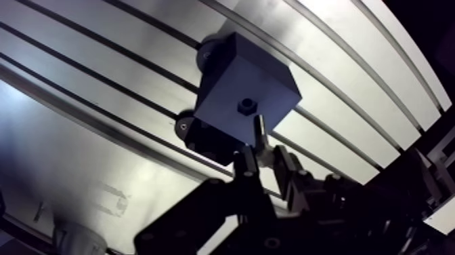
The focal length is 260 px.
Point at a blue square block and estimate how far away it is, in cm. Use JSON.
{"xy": [245, 74], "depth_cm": 22.1}
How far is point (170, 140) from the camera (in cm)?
36.2
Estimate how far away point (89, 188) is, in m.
0.428
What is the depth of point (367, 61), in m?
0.271
